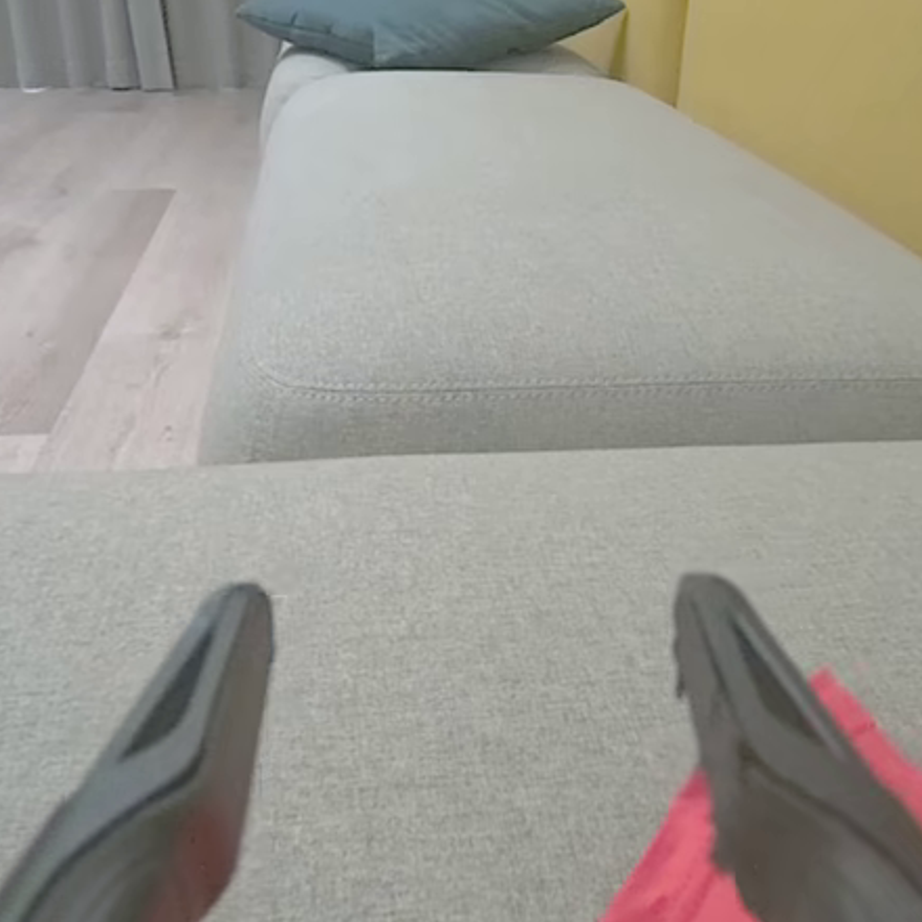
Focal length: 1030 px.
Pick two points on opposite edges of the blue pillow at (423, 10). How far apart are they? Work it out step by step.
Physical size: about 65.3 cm
Edges: (239, 10), (623, 10)
Size in the image = 623 - 239 = 384 px
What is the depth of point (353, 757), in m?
0.276
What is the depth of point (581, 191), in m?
0.865
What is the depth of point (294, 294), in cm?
69.0
